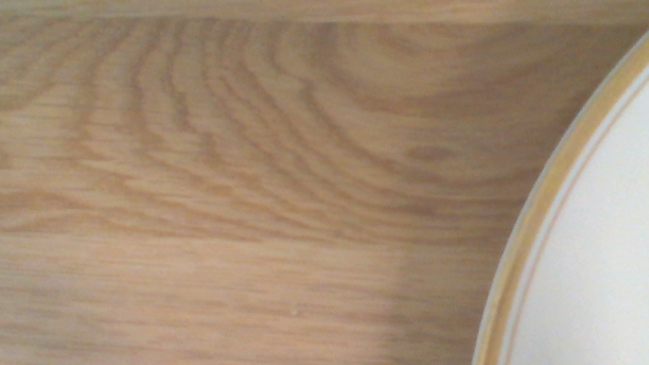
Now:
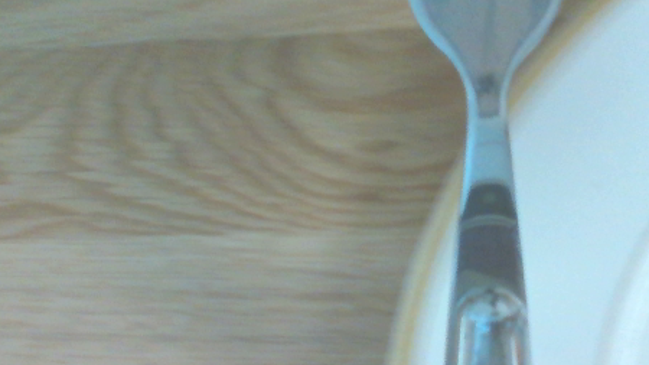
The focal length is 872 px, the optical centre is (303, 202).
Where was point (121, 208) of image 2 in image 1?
[143, 204]
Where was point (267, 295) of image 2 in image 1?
[303, 311]
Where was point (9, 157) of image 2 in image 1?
[15, 139]
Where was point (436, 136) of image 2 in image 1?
[498, 148]
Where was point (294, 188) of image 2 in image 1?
[339, 194]
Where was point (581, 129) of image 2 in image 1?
out of view
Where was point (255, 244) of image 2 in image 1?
[292, 254]
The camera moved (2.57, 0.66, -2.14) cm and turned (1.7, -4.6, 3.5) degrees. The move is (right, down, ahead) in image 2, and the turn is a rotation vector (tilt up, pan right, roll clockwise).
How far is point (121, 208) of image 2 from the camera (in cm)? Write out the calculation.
Same point in image 1: (143, 204)
Lens distortion: small
Without the rotation = (143, 204) rotated by (-1.7, 4.6, -3.5) degrees = (216, 237)
Shift in x = 216 - 121 = 95 px
Pixels from centre = 216 - 303 = -87 px
Depth = (focal length * move right - pixels from centre * move ahead) / shift = (872 * 2.57 - (-87) * (-2.14)) / 95 = (2241.04 - 186.18) / 95 = 2054.86 / 95 = 21.6 cm
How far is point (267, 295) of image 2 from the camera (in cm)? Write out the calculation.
Same point in image 1: (303, 311)
Lens distortion: small
Without the rotation = (303, 311) rotated by (-1.7, 4.6, -3.5) degrees = (381, 335)
Shift in x = 381 - 267 = 114 px
Pixels from centre = 381 - 303 = 78 px
Depth = (focal length * move right - pixels from centre * move ahead) / shift = (872 * 2.57 - 78 * (-2.14)) / 114 = (2241.04 - (-166.92)) / 114 = 2407.96 / 114 = 21.1 cm
